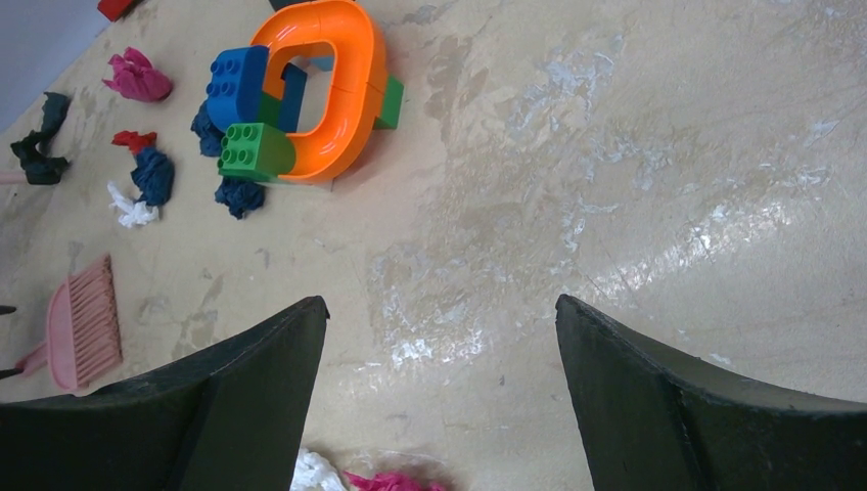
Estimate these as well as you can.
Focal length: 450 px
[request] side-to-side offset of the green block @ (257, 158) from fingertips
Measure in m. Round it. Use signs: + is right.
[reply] -0.12
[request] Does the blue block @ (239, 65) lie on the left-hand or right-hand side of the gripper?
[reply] left
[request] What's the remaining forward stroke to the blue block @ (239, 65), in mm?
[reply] 221
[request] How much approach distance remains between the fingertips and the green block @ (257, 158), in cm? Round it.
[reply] 16
